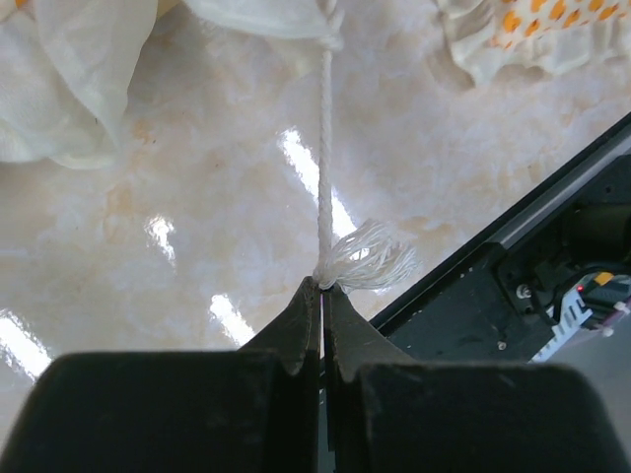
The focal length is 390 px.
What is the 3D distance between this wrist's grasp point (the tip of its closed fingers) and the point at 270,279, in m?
0.141

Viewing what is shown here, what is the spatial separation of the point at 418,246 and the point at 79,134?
0.818ft

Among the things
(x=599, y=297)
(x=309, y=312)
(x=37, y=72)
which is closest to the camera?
(x=309, y=312)

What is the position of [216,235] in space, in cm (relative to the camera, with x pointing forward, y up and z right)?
(27.0, 0.2, -7.3)

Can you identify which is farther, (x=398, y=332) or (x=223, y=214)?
(x=398, y=332)

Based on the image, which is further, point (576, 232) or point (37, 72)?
point (576, 232)

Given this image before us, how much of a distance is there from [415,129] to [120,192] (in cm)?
22.5

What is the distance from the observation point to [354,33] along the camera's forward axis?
0.291 metres

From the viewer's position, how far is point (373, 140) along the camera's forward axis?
0.991ft

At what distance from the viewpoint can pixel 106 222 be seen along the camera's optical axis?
9.77 inches

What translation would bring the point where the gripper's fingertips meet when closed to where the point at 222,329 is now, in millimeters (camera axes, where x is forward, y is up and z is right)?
(127, -47, -71)

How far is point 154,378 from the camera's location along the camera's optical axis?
33mm

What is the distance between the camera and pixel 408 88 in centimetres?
30.8

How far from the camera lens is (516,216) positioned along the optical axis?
1.154 feet

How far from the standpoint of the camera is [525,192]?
35.3cm

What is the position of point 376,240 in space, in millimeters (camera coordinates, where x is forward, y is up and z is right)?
(148, -1, 21)

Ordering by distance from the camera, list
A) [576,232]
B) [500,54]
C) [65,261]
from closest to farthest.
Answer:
[65,261] < [500,54] < [576,232]

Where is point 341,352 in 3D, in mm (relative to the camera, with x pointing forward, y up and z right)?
(77, -23, 4)

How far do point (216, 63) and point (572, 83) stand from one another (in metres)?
0.326

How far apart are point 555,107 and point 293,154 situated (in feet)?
0.846

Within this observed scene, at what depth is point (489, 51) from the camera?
29.4cm

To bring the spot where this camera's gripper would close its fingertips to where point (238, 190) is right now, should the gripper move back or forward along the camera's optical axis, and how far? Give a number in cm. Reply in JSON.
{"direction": "forward", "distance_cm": 12.3}

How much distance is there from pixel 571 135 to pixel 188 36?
34.8 centimetres

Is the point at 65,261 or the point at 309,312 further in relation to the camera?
the point at 65,261

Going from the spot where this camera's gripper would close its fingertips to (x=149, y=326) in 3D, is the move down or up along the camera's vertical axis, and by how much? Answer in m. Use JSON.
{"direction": "down", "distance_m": 0.042}

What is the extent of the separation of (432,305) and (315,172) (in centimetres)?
15.1

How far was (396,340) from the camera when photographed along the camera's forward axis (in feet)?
1.047
